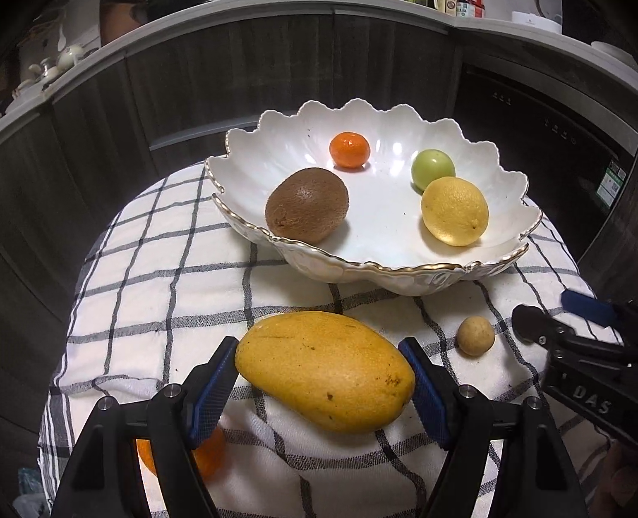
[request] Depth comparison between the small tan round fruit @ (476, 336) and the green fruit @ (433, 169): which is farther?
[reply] green fruit
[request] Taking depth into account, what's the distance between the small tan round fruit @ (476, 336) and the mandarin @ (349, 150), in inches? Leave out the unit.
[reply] 8.6
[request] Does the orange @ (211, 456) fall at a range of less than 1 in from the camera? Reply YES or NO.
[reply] NO
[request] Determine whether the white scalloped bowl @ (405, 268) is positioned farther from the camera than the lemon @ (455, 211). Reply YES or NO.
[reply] NO
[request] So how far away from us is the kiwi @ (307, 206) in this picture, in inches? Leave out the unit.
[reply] 6.4
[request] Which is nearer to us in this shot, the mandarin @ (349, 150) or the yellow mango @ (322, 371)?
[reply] yellow mango
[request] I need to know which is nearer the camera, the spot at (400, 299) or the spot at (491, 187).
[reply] spot at (400, 299)
